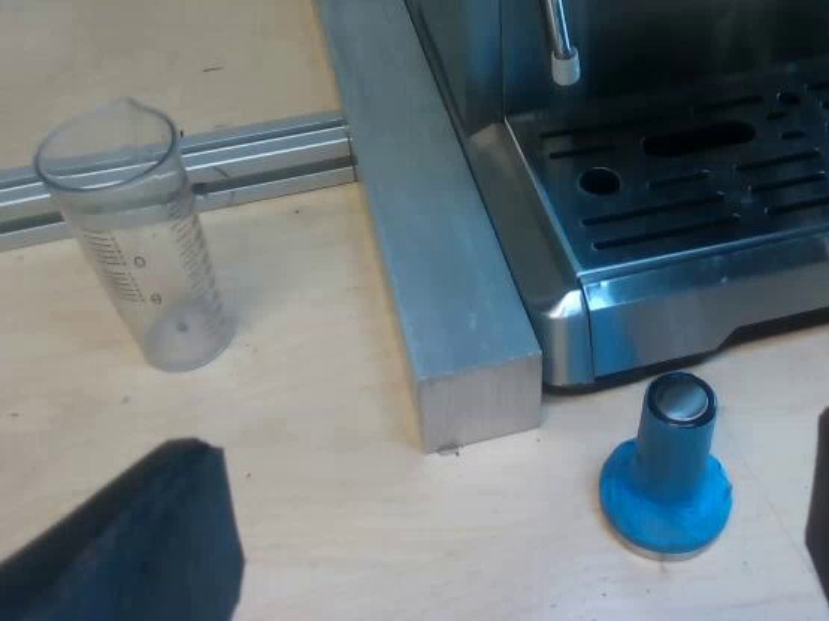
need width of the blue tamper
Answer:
4.4 cm.
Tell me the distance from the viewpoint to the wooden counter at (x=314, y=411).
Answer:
39.2 cm.
